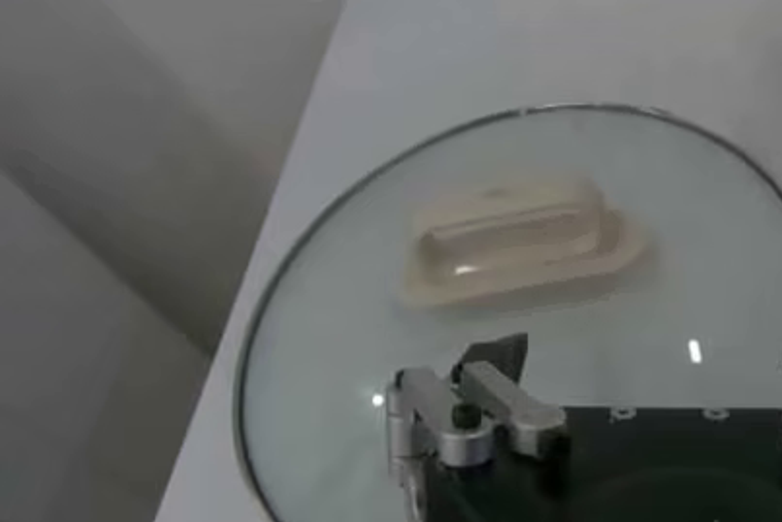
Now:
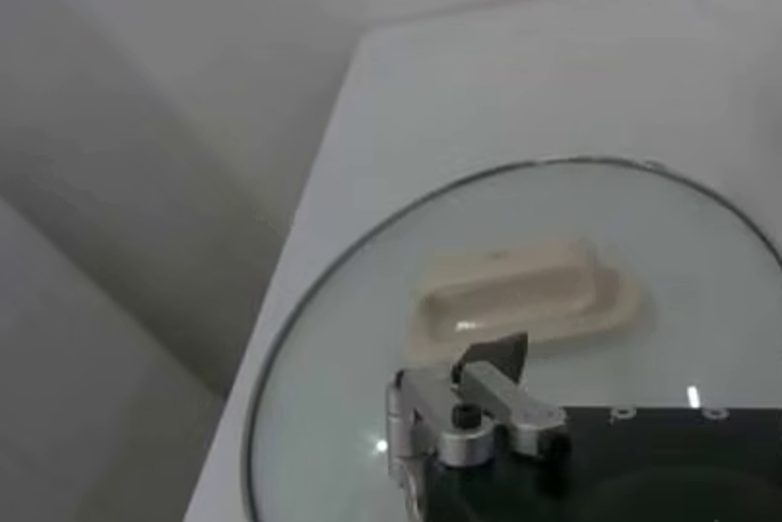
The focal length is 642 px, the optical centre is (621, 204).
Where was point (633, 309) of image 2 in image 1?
[637, 252]
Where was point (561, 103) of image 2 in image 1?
[561, 52]
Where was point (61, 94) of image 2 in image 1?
[41, 44]
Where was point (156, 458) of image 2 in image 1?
[150, 418]
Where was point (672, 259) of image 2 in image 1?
[677, 204]
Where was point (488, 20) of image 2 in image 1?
out of view
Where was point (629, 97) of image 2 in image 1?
[631, 46]
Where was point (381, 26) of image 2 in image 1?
out of view
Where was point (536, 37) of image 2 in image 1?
out of view
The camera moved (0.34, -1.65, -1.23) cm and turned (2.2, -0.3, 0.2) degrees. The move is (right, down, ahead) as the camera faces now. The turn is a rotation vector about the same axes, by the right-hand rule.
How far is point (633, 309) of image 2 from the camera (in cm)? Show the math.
Match in image 1: (637, 252)
Lens distortion: small
Without the rotation = (637, 252) rotated by (-2.2, 0.3, -0.2) degrees = (641, 277)
Parallax in y = 277 - 309 = -32 px
Pixels from centre = 277 - 204 = 73 px
Depth = (focal length * move down - pixels from centre * move ahead) / parallax = (642 * (-1.65) - 73 * (-1.23)) / (-32) = (-1059.3 - (-89.79)) / (-32) = -969.51 / (-32) = 30.3 cm
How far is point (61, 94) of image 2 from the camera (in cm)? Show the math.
Match in image 1: (41, 44)
Lens distortion: small
Without the rotation = (41, 44) rotated by (-2.2, 0.3, -0.2) degrees = (52, 73)
Parallax in y = 73 - 94 = -21 px
Pixels from centre = 73 - 204 = -131 px
Depth = (focal length * move down - pixels from centre * move ahead) / parallax = (642 * (-1.65) - (-131) * (-1.23)) / (-21) = (-1059.3 - 161.13) / (-21) = -1220.43 / (-21) = 58.1 cm
